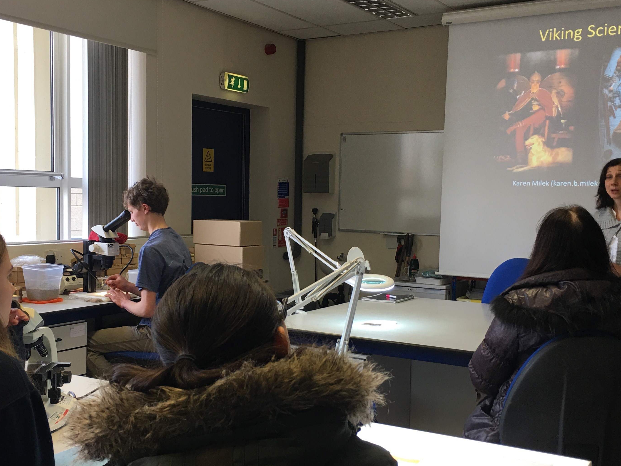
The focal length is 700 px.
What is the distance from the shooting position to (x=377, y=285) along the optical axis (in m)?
2.39

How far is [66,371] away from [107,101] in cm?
318

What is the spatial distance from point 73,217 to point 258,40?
2.29 m

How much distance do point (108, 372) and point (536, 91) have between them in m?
4.64

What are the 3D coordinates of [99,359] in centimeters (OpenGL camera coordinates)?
(-118, -71, -384)

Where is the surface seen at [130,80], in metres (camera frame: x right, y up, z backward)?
(-1.28, 1.08, -4.92)

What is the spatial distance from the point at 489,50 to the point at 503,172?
2.94 feet

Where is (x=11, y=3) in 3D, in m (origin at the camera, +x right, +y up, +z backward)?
(-1.72, 1.32, -3.97)

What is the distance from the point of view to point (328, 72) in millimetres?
6384

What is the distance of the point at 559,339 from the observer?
1.83 m

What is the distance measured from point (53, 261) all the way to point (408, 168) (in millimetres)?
3083

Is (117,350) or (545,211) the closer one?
(117,350)

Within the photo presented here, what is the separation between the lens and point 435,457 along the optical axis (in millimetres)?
1414

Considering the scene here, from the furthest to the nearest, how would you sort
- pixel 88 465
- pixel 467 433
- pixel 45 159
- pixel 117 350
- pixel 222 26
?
pixel 222 26 → pixel 45 159 → pixel 117 350 → pixel 467 433 → pixel 88 465

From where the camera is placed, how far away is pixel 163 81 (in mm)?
5039

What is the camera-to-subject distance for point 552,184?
5077 millimetres

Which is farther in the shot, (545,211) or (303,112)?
(303,112)

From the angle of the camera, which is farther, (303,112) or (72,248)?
(303,112)

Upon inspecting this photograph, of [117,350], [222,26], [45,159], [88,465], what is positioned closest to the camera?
[88,465]

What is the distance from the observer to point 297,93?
649cm

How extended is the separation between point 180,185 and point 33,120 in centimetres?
114

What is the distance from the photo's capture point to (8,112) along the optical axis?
14.8ft

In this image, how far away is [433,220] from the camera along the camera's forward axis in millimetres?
5893
